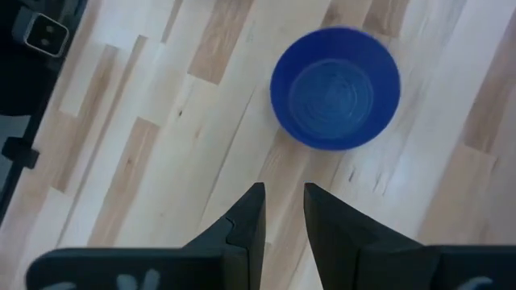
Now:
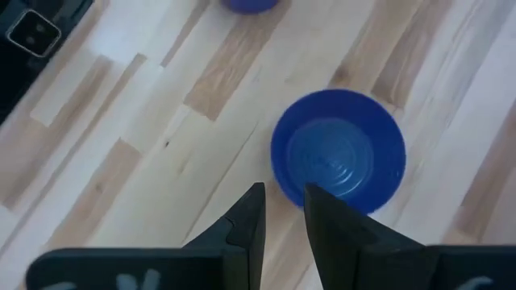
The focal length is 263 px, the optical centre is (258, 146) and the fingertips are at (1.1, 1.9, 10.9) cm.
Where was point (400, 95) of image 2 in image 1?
[393, 24]
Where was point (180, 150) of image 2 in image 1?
[193, 117]
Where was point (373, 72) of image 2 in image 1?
[363, 7]
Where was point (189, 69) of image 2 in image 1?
[188, 40]
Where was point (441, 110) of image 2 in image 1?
[438, 30]
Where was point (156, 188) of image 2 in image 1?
[178, 154]
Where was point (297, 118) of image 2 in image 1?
[292, 64]
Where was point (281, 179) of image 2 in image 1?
[288, 126]
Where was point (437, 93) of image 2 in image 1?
[432, 14]
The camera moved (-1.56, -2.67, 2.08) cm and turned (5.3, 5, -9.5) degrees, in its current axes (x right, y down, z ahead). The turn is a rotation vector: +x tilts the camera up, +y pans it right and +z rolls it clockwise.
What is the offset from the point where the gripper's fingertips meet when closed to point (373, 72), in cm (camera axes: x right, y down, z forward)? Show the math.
In image 1: (363, 7)
Lens distortion: small
Corrected for the turn = (363, 7) rotated by (-5.3, -5, 9.5) degrees = (352, 56)
Parallax in x = 352 − 373 = -21 px
Pixels from centre = 352 − 258 = 94 px
Depth = (focal length × move right − pixels from centre × move ahead) ÷ parallax = (263 × (-1.56) − 94 × 2.08) ÷ (-21) = (-410.28 − 195.52) ÷ (-21) = -605.8 ÷ (-21) = 28.8 cm
Right of the camera = (x − centre x) × depth ÷ focal length = (373 − 258) × 28.8 ÷ 263 = 12.6 cm
Down from the camera = (y − centre y) × depth ÷ focal length = (72 − 146) × 28.8 ÷ 263 = -8.1 cm
Offset = (right, down, depth) − fingertips = (12.6, -8.1, 28.8) − (1.1, 1.9, 10.9) = (11.5, -10.0, 17.9) cm
Between the fingers? no
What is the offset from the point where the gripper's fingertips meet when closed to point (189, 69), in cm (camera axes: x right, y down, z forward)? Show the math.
In image 1: (188, 40)
Lens distortion: small
Corrected for the turn = (188, 40) rotated by (-5.3, -5, 9.5) degrees = (182, 53)
Parallax in y = 53 − 69 = -16 px
Pixels from centre = 53 − 146 = -93 px
Depth = (focal length × move down − pixels from centre × move ahead) ÷ parallax = (263 × (-2.67) − (-93) × 2.08) ÷ (-16) = (-702.21 − (-193.44)) ÷ (-16) = -508.77 ÷ (-16) = 31.8 cm
Right of the camera = (x − centre x) × depth ÷ focal length = (189 − 258) × 31.8 ÷ 263 = -8.3 cm
Down from the camera = (y − centre y) × depth ÷ focal length = (69 − 146) × 31.8 ÷ 263 = -9.3 cm
Offset = (right, down, depth) − fingertips = (-8.3, -9.3, 31.8) − (1.1, 1.9, 10.9) = (-9.4, -11.2, 20.9) cm
Between the fingers? no
